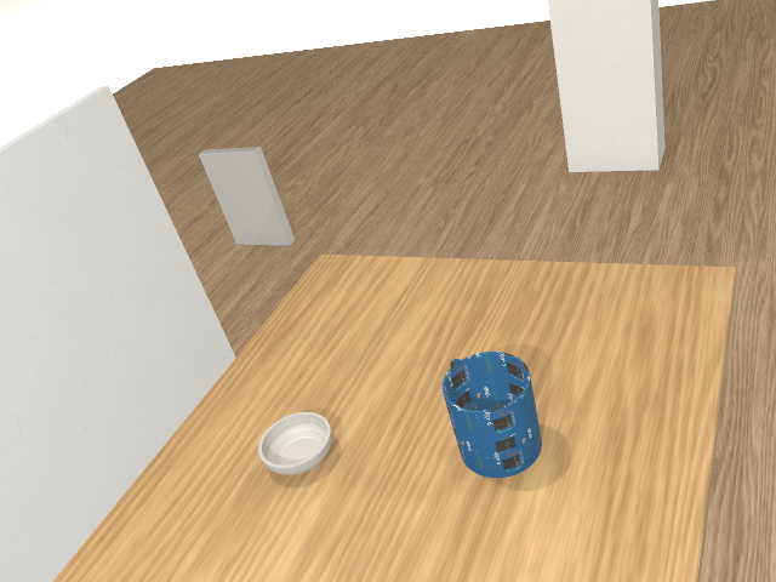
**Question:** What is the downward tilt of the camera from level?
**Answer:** 33 degrees.

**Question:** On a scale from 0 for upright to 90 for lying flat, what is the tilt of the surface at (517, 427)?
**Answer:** 0 degrees.

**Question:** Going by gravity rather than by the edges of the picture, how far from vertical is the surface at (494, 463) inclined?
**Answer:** 1 degree.

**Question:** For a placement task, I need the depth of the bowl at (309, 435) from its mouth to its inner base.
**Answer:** 2.5 centimeters.

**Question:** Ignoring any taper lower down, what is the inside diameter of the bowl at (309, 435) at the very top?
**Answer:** 7.8 centimeters.

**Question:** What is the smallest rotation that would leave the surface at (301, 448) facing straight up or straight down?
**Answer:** 0 degrees.

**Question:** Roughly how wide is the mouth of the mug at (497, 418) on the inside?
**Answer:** 8.6 centimeters.

